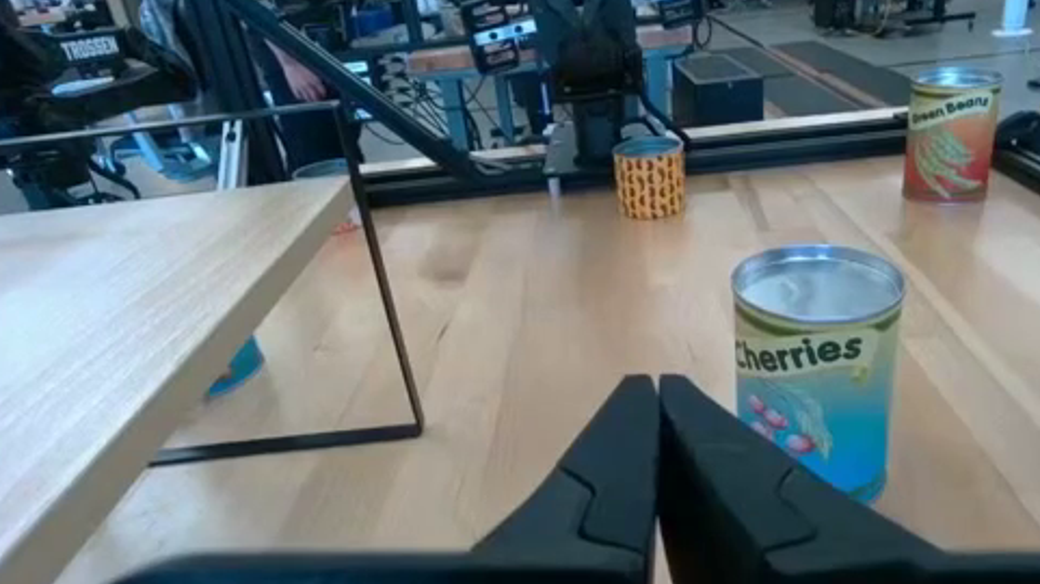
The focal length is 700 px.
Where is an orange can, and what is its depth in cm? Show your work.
Location: (952, 113)
Edge pixels: (946, 202), (957, 68)
Apparent size = √((957 − 946)² + (202 − 68)²) = 134 px
True size ≈ 10.9 cm
Depth = focal length × true size ÷ apparent size = 700 × 10.9 ÷ 134 = 56.9 cm
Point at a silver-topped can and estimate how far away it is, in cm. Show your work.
Location: (818, 290)
Edge pixels: (736, 361), (891, 377)
Apparent size = √((891 − 736)² + (377 − 361)²) = 156 px
True size ≈ 6.0 cm
Depth = focal length × true size ÷ apparent size = 700 × 6.0 ÷ 156 = 26.9 cm
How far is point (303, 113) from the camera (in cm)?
31.3
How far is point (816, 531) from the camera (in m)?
0.06
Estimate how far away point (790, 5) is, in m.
4.16
